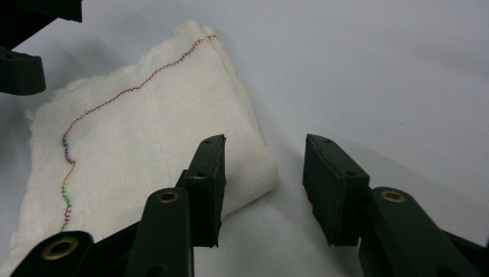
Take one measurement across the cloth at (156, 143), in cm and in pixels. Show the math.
True size ≈ 15.3 cm
Edge pixels: (20, 216), (247, 96)
Size in the image = √((247 − 20)² + (216 − 96)²) = 257 px
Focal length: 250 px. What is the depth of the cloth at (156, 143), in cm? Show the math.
Depth = focal length × true size / size in the image = 250 × 15.3 / 257 = 14.9 cm
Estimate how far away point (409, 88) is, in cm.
12.5
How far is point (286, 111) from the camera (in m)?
0.140
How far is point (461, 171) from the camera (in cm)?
10.1
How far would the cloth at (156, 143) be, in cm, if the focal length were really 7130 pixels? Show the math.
Depth = focal length × true size / size in the image = 7130 × 15.3 / 257 = 424.5 cm
